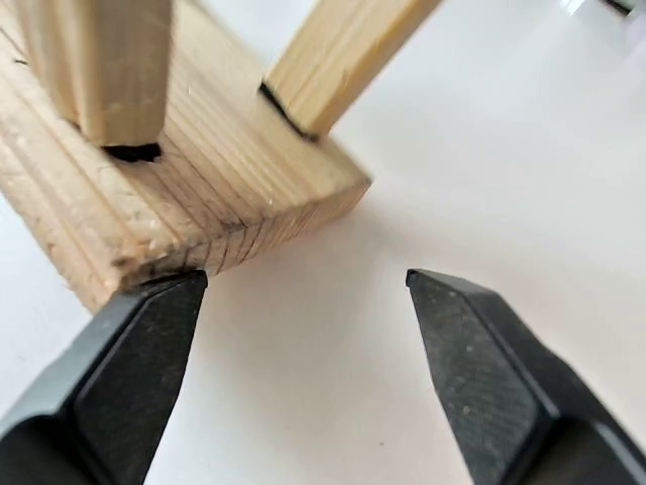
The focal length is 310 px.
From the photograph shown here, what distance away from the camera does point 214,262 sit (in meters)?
0.100

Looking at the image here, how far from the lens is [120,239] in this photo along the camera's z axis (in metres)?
0.076

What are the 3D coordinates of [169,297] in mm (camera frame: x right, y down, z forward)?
(-36, 9, 73)

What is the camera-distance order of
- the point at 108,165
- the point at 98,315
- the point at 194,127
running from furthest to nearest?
the point at 194,127 > the point at 108,165 > the point at 98,315

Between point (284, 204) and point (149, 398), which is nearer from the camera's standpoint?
point (149, 398)

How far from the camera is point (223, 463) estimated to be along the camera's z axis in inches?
4.07

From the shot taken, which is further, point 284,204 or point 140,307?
point 284,204

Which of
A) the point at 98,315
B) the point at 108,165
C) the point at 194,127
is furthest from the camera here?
the point at 194,127

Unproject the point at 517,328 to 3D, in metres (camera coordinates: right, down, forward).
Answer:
(0.039, 0.014, 0.061)

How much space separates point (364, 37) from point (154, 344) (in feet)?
0.393

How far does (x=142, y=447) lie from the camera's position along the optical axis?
0.211 ft

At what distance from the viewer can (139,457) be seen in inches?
2.49

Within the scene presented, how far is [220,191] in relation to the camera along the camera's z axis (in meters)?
0.101

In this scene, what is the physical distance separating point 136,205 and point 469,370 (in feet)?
0.299

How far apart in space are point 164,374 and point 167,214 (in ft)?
0.136

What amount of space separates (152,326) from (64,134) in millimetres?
64

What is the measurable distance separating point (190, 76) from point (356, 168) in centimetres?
8.4

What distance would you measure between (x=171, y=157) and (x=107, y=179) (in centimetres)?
2.1

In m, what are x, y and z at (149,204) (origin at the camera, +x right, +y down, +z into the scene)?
(-0.046, -0.015, 0.084)

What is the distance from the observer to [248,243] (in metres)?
0.108

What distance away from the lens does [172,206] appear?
0.086 metres

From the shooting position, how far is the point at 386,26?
0.105 m

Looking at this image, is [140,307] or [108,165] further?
[108,165]
